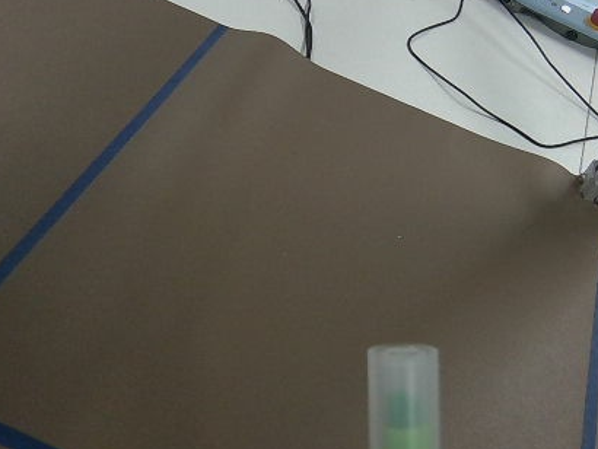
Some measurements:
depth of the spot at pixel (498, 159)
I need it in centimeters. The camera is 60.1 centimetres from the spot at pixel (498, 159).
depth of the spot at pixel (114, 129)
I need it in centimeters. The camera is 54.1 centimetres from the spot at pixel (114, 129).
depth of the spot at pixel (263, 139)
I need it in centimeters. The camera is 56.4 centimetres from the spot at pixel (263, 139).
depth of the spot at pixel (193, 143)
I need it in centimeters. The camera is 54.8 centimetres from the spot at pixel (193, 143).
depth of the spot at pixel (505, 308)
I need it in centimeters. The camera is 50.6 centimetres from the spot at pixel (505, 308).
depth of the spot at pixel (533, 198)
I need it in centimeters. The camera is 58.1 centimetres from the spot at pixel (533, 198).
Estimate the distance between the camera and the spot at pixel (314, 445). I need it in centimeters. The camera is 42.0 centimetres from the spot at pixel (314, 445).
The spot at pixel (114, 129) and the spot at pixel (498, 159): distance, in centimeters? Roughly 33.0 centimetres in a straight line.
